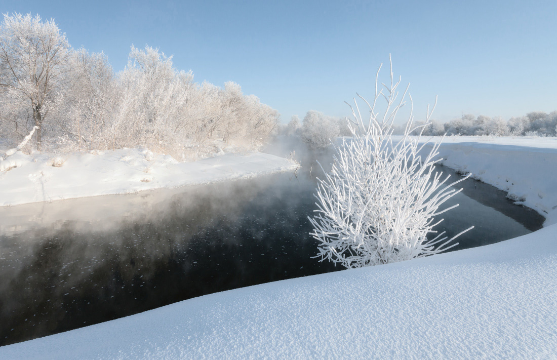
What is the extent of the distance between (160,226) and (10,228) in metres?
4.07

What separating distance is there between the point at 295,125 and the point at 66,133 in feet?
175

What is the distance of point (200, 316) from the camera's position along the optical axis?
5.57ft

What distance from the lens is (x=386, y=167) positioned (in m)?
3.40

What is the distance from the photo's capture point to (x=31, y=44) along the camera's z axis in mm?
11742

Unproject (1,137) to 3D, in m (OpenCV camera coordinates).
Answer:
(-15.07, -2.29, 13.45)

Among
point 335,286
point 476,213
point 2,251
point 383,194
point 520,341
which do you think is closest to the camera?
point 520,341

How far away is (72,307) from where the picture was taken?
395 centimetres

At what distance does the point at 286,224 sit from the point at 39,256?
584 centimetres

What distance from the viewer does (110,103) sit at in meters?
14.5

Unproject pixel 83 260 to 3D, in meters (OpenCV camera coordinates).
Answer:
(-4.21, 1.73, 5.35)

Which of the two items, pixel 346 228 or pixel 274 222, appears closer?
pixel 346 228

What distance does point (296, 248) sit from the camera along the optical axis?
19.6 ft

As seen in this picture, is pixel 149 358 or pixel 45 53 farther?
pixel 45 53

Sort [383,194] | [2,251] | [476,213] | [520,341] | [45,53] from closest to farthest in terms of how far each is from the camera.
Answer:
1. [520,341]
2. [383,194]
3. [2,251]
4. [476,213]
5. [45,53]

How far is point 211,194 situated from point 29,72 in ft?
34.2

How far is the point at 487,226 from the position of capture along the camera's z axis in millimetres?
7012

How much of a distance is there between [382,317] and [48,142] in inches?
646

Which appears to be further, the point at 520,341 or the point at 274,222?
the point at 274,222

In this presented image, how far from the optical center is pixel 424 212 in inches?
140

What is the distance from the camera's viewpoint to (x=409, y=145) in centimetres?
311

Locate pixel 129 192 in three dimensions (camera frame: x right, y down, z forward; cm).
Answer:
(-652, 56, 1084)

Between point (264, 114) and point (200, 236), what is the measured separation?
3042cm
